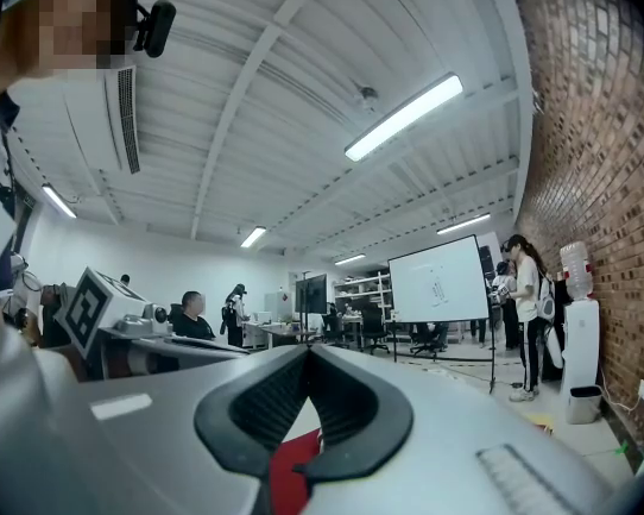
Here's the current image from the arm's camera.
Prompt: how far away is the surface at (370, 179) from the surface at (310, 106)
Use m. Format: JSON
Response: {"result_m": 1.46}

Prompt: Which is the more distant of the surface at (370, 179) and the surface at (237, 255)? Format: JSON
Response: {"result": "surface at (237, 255)"}

Prompt: Please identify which of the surface at (379, 203) and the surface at (257, 175) is nearest the camera. Format: JSON
Response: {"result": "surface at (257, 175)"}

Prompt: Need depth of the surface at (378, 220) from the camera. Use m. Format: JSON
Response: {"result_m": 3.80}

Prompt: Which is nearer in depth, the surface at (310, 106) or the surface at (368, 220)? Format: JSON
Response: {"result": "surface at (310, 106)"}

Prompt: how far apart the surface at (257, 175) and the surface at (368, 220)
Use m. Format: JSON
Response: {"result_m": 2.61}

Prompt: In three-dimensional space, how far apart are the surface at (378, 220) and the surface at (379, 203) in m? Format: JSON
Response: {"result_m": 0.52}

